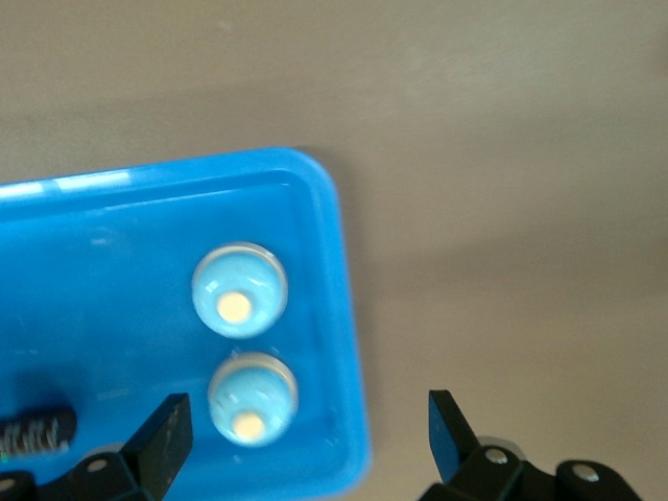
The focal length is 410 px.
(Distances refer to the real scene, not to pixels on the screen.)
Input: The spot at pixel [547, 361] from the spot at pixel [425, 249], distance?
Output: roughly 14.5 centimeters
Input: What distance is the spot at pixel [333, 208] from the camera at?
Output: roughly 25.4 centimeters
Input: How distant is the spot at pixel [60, 282] from the spot at pixel [445, 101]?
Output: roughly 29.2 centimeters
